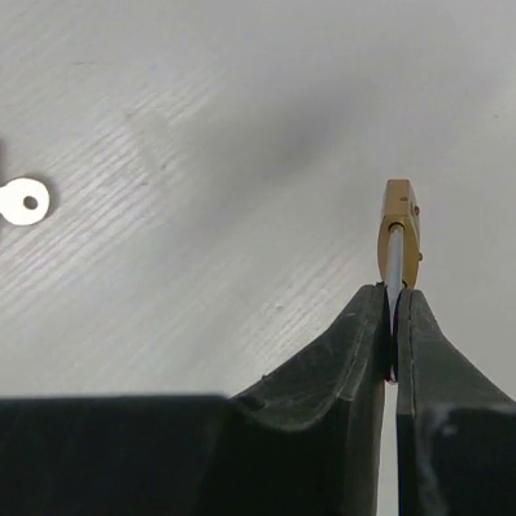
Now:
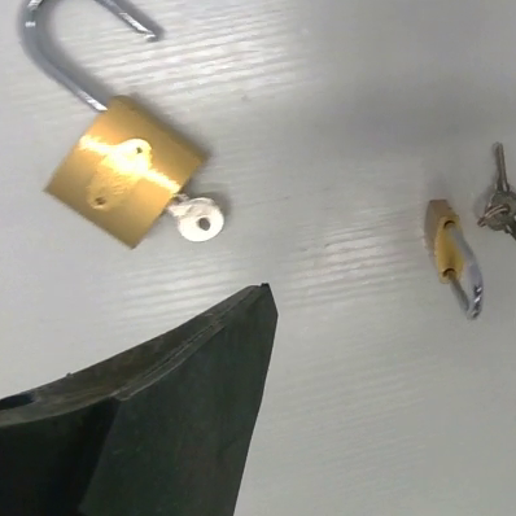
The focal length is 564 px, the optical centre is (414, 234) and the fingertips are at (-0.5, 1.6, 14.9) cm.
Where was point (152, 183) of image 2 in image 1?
out of view
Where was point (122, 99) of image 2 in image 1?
out of view
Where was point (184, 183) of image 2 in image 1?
out of view
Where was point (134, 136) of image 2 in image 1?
out of view
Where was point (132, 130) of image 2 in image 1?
out of view
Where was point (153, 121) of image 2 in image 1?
out of view
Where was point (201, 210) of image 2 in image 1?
[21, 191]
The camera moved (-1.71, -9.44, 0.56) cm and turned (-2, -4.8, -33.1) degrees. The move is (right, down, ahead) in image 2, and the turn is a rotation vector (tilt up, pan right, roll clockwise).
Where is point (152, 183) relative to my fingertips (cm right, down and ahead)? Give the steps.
Same point in image 1: out of view, so can't triangulate
Depth ≈ 21.6 cm
Right of the camera = (x − centre x) × depth / focal length = (152 − 414) × 21.6 / 564 = -10.0 cm
Down from the camera = (y − centre y) × depth / focal length = (183 − 234) × 21.6 / 564 = -2.0 cm
Offset = (right, down, depth) − fingertips = (-10.0, -2.0, 21.6) − (-0.5, 1.6, 14.9) = (-9.5, -3.6, 6.7) cm
If I closed now, would that point be between the fingertips? no
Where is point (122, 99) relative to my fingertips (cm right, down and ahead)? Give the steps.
Same point in image 1: out of view, so can't triangulate
Depth ≈ 21.0 cm
Right of the camera = (x − centre x) × depth / focal length = (122 − 414) × 21.0 / 564 = -10.9 cm
Down from the camera = (y − centre y) × depth / focal length = (99 − 234) × 21.0 / 564 = -5.0 cm
Offset = (right, down, depth) − fingertips = (-10.9, -5.0, 21.0) − (-0.5, 1.6, 14.9) = (-10.4, -6.6, 6.1) cm
If I closed now, would that point be between the fingertips? no
